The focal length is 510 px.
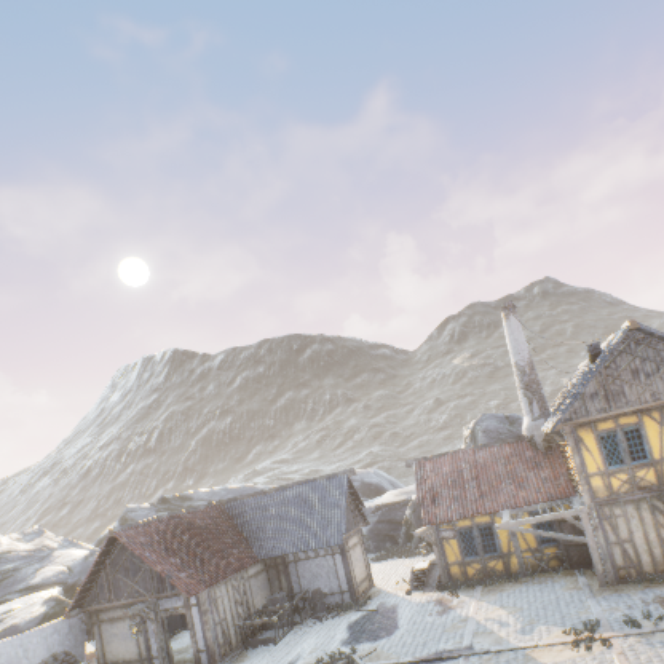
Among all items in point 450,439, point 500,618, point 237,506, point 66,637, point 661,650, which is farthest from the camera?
point 450,439

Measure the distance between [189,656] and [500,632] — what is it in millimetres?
13370

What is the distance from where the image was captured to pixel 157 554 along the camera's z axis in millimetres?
19589

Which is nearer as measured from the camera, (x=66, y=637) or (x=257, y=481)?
(x=66, y=637)

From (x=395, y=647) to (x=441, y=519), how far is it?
6.69m

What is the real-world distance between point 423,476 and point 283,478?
49.6 m

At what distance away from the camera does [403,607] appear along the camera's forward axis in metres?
20.0

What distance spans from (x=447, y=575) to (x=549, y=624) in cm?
706

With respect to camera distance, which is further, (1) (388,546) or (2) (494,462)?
(1) (388,546)

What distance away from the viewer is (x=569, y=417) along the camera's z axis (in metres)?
17.9

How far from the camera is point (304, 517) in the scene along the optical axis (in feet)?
78.5

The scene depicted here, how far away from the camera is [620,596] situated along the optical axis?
15474 millimetres

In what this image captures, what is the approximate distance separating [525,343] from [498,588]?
11.1m

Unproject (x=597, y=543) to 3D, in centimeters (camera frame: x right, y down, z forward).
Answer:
(964, 766, 1699)

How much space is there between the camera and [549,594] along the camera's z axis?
56.6 feet

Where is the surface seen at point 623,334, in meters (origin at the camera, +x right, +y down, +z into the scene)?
(10.15, 0.16, 17.26)

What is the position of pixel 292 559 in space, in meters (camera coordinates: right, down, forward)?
(-1.83, 11.04, 23.47)

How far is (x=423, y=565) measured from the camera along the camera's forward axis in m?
23.3

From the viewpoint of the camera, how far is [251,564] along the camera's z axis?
73.3 ft

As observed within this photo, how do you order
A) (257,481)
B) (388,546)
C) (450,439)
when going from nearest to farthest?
(388,546) → (257,481) → (450,439)

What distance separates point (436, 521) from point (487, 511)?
2.28 meters

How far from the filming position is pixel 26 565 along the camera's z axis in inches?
1244

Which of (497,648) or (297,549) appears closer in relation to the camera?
(497,648)
